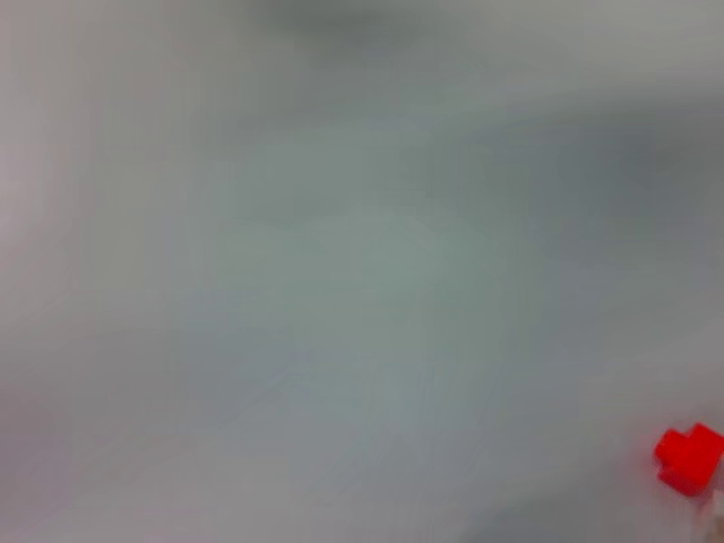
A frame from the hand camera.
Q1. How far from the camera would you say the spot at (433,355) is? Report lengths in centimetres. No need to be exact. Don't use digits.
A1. Twenty-three centimetres.

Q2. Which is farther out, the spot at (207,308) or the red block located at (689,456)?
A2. The spot at (207,308).

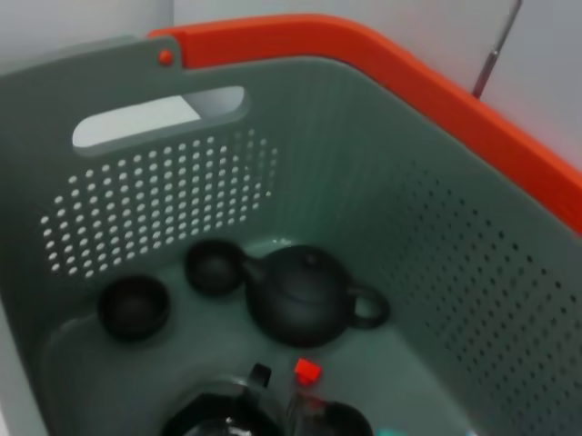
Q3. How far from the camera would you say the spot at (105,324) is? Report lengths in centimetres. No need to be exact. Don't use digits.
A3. Thirty-seven centimetres.

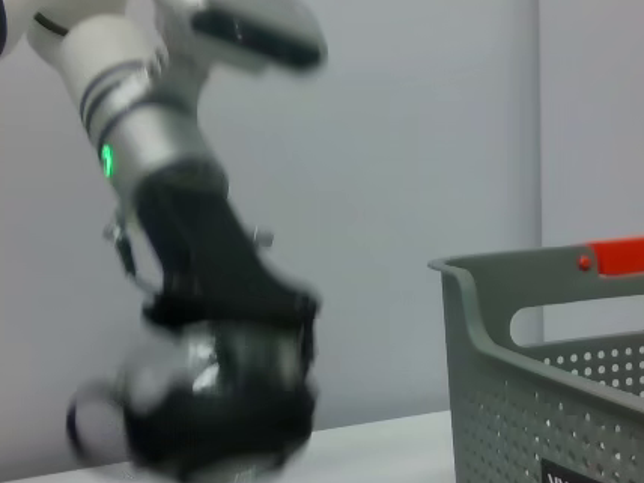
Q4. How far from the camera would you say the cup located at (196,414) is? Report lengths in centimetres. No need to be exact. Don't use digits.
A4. Forty-one centimetres.

